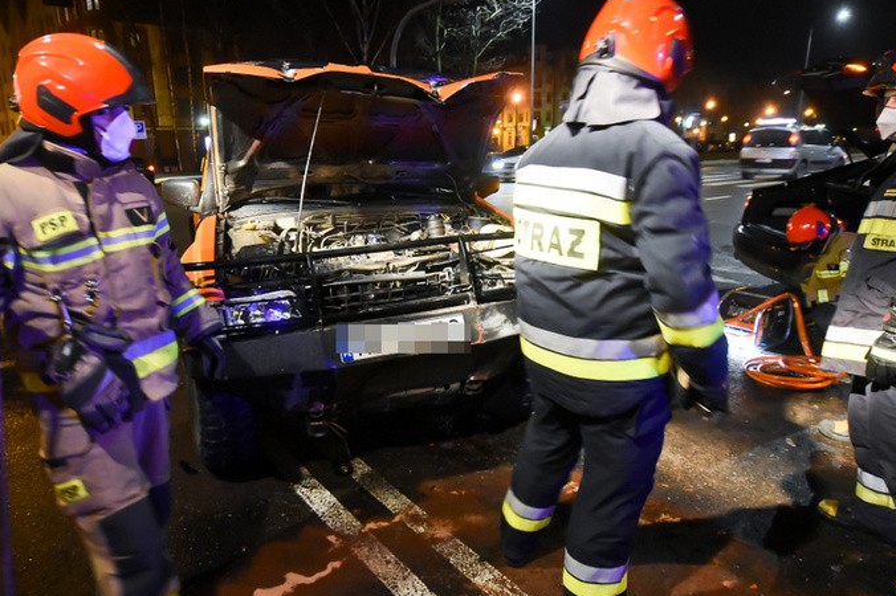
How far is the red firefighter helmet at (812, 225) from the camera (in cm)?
416.0
